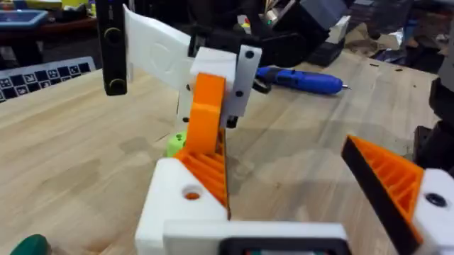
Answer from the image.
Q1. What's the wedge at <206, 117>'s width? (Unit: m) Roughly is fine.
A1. ~0.02 m.

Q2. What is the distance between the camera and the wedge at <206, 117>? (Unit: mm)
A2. ~155 mm.

